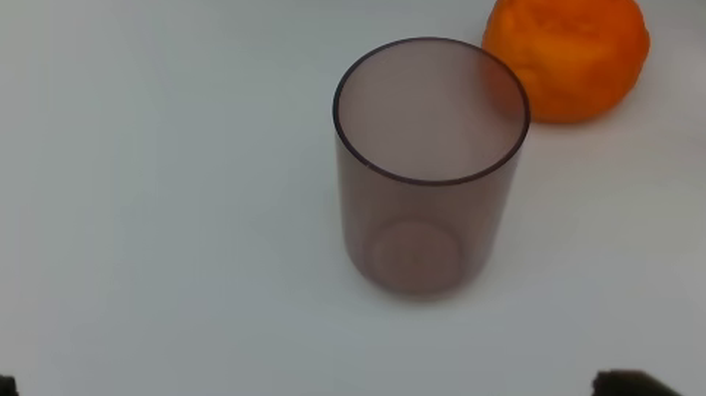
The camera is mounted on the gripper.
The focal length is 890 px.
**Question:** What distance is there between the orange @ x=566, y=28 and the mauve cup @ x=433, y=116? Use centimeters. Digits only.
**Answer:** 9.0

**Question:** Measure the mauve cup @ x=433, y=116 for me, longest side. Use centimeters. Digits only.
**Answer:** 10.9

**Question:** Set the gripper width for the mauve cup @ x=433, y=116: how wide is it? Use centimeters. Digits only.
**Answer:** 6.6

